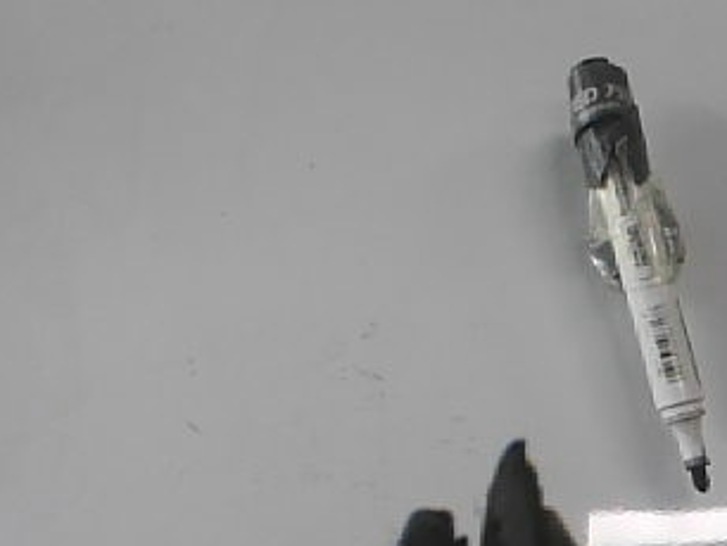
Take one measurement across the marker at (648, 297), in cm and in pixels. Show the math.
Real span ≈ 13.3 cm
Endpoints: (589, 61), (695, 485)
Span in the image = √((695 − 589)² + (485 − 61)²) = 437 px
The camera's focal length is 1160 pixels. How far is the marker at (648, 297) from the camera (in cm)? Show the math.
Distance = focal length × real span / span in the image = 1160 × 13.3 / 437 = 35.3 cm
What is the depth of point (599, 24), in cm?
39.8
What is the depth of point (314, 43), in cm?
39.8
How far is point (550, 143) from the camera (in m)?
0.388
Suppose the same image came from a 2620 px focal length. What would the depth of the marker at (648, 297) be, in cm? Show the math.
Distance = focal length × real span / span in the image = 2620 × 13.3 / 437 = 79.7 cm
